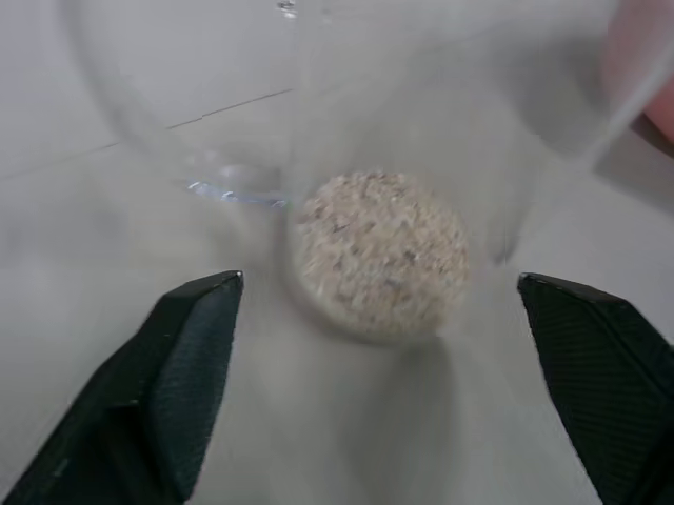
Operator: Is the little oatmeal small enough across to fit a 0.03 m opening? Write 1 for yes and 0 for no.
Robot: 0
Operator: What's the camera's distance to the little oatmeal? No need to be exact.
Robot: The range from the camera to the little oatmeal is 0.13 m.
